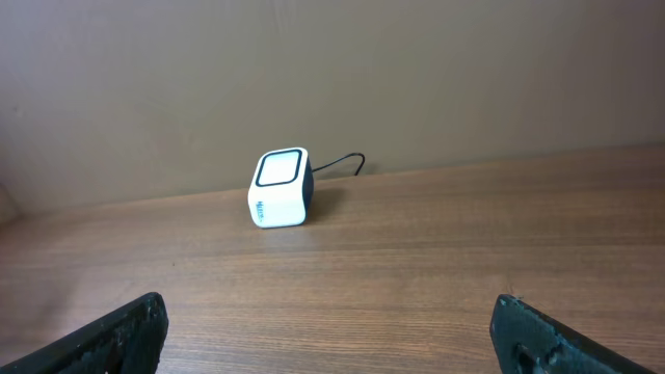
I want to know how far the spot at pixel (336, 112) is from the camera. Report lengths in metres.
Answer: I'd estimate 0.621 metres.
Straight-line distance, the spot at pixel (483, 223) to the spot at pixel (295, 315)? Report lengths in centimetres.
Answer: I get 26.1 centimetres.
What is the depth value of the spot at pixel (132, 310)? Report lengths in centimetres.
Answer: Its depth is about 8.0 centimetres.
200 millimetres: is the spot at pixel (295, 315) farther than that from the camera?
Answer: Yes
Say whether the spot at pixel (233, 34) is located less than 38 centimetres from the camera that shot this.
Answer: No
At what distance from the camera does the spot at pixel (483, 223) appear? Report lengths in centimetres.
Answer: The camera is 43.1 centimetres from the spot at pixel (483, 223).
